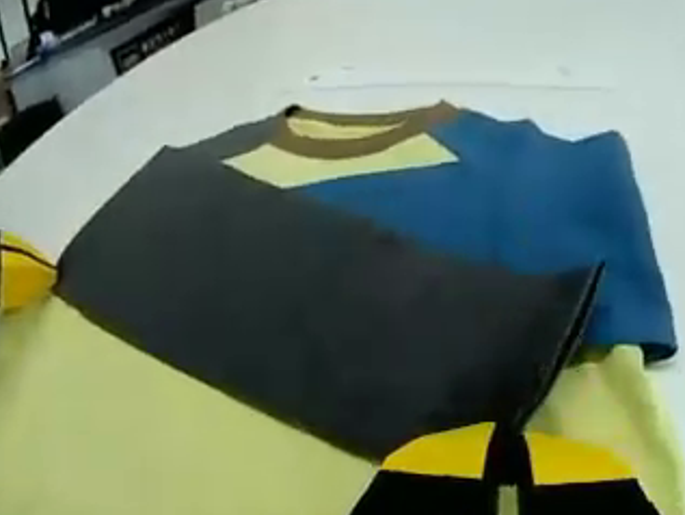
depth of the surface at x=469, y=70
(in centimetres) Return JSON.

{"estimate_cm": 35.8}

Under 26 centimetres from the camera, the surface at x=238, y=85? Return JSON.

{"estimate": false}

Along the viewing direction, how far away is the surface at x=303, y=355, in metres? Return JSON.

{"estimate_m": 0.169}

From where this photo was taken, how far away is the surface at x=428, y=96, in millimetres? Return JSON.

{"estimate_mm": 330}

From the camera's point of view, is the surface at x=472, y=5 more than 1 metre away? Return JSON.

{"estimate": false}

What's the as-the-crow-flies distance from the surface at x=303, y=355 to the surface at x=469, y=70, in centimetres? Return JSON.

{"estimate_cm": 29.8}

